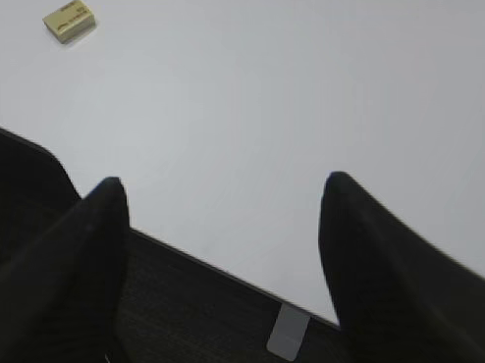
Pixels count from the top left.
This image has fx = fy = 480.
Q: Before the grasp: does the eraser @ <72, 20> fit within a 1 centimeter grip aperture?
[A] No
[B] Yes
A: [A] No
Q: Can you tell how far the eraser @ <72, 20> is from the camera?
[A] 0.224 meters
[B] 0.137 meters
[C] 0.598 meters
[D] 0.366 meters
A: [D] 0.366 meters
